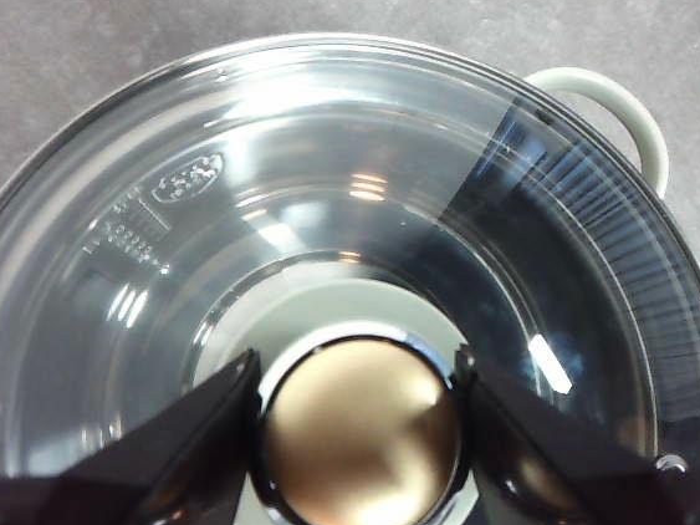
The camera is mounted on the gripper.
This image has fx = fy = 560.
- Where along the depth axis is pixel (x=139, y=5), counting from the camera? No need to be exact. Reply in plain English.
- Pixel (x=139, y=5) sits 339 millimeters from the camera.
- Let me know the depth of the knob located at (x=361, y=437). No need to be exact. Reply in plain English.
- Measured from the camera, the knob located at (x=361, y=437) is 108 millimeters away.
- How far away from the viewer does pixel (x=556, y=311) sit? No need to be exact. Reply in plain English.
- In this image, the depth of pixel (x=556, y=311) is roughly 219 millimeters.
